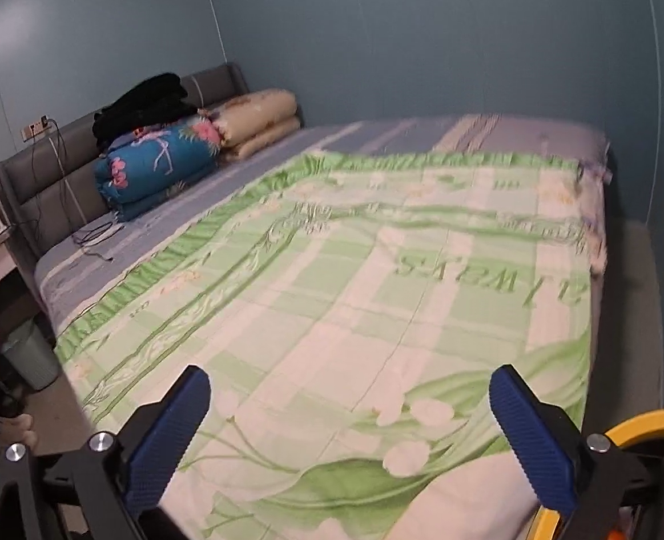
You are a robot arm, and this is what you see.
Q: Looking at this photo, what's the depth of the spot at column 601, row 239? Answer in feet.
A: 2 ft
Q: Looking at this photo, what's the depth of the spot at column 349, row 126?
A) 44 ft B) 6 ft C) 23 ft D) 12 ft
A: B
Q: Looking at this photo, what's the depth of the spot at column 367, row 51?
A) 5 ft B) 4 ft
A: A
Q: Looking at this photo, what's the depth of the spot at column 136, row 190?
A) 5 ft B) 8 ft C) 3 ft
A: A
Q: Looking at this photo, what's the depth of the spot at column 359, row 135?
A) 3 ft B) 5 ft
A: B
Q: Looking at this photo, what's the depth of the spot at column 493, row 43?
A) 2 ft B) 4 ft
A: B
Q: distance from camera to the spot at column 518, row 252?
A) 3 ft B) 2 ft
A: B
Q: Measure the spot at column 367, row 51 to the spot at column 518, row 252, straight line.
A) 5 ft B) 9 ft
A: A
